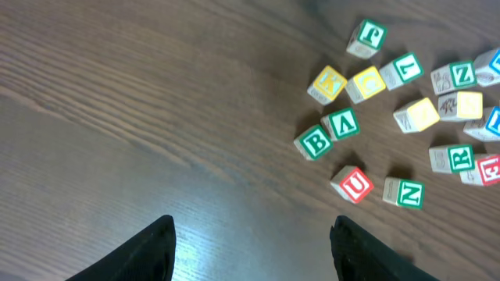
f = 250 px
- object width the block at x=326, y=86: 3.1 cm
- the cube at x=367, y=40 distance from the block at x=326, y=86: 7.4 cm
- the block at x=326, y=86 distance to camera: 28.9 cm
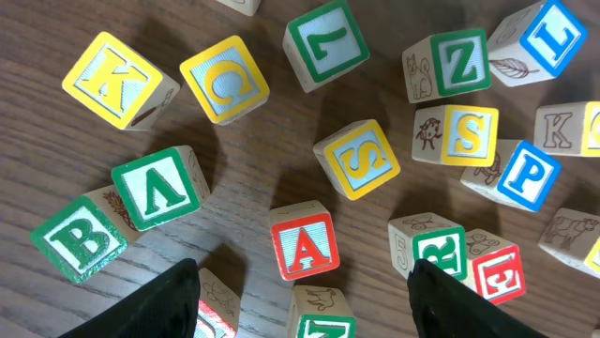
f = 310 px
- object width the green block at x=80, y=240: 3.0 cm
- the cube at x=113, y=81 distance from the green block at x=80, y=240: 7.0 cm
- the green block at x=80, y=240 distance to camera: 13.0 cm
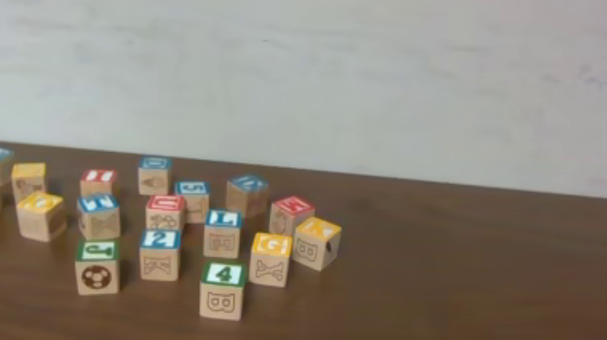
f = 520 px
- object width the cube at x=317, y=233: 4.1 cm
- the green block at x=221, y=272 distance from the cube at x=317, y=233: 9.9 cm
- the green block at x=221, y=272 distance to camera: 37.7 cm
